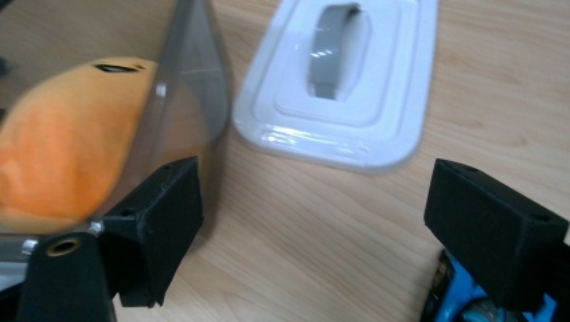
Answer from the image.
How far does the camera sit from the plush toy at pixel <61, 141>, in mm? Approximately 153 mm
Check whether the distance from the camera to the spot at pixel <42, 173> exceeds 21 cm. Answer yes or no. No
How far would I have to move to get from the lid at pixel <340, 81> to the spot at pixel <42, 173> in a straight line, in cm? Approximately 23.4 cm
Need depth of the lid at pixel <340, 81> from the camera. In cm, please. Approximately 27.6 cm
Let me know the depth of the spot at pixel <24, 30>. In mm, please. Approximately 408 mm
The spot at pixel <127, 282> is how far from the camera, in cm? Approximately 6.8 cm
